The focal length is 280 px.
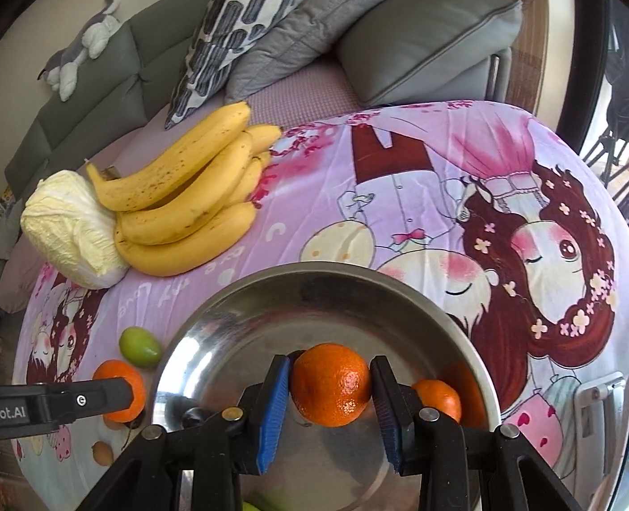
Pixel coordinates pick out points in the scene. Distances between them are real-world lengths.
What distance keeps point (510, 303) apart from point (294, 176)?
241mm

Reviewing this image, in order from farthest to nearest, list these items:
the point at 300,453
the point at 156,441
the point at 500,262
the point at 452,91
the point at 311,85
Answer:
1. the point at 311,85
2. the point at 452,91
3. the point at 500,262
4. the point at 300,453
5. the point at 156,441

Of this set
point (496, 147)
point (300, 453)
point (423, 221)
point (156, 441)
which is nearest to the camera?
point (156, 441)

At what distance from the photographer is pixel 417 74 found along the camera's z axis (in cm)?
30.4

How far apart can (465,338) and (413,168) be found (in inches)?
7.18

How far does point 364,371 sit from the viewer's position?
0.104 metres

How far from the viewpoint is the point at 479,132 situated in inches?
10.22

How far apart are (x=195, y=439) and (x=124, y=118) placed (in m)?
1.233

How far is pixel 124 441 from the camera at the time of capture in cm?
17.5

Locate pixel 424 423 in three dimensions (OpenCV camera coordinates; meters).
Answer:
(0.033, 0.050, 0.067)

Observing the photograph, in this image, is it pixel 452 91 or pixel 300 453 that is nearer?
pixel 300 453

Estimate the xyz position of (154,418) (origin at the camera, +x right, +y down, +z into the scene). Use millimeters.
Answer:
(-123, 117, 153)

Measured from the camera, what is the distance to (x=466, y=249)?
0.186 meters

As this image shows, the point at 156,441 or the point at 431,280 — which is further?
the point at 431,280

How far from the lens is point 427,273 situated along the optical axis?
0.185 metres

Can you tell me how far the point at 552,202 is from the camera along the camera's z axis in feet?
0.600

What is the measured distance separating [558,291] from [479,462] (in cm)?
16.5

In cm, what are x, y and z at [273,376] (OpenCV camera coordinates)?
(-1.6, 4.6, 9.8)

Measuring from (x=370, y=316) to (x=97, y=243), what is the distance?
0.284 meters

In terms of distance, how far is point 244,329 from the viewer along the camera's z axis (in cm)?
19.9

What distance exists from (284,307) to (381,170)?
16.6cm

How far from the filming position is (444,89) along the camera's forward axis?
329 millimetres

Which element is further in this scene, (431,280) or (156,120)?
(156,120)
